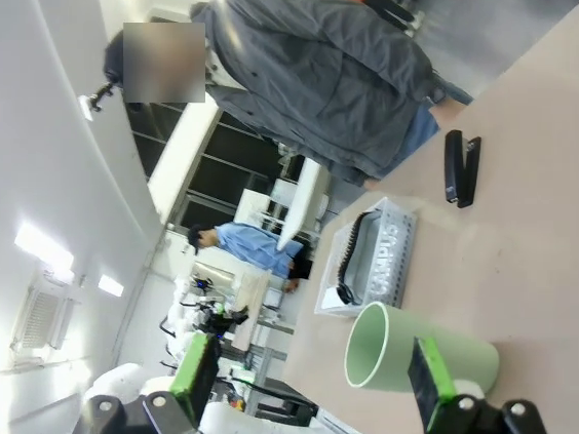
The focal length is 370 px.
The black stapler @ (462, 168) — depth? It's about 0.5 m away.
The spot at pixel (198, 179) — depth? It's about 6.1 m away.
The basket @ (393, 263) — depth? It's about 0.6 m away.
